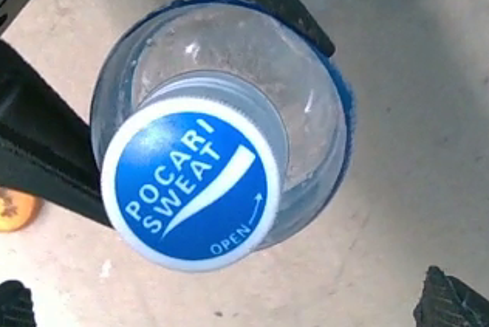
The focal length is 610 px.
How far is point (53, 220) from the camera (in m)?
0.300
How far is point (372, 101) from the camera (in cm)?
32.0
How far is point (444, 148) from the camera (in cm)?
32.1
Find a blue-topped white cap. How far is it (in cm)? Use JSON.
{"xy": [192, 172], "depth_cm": 9.7}
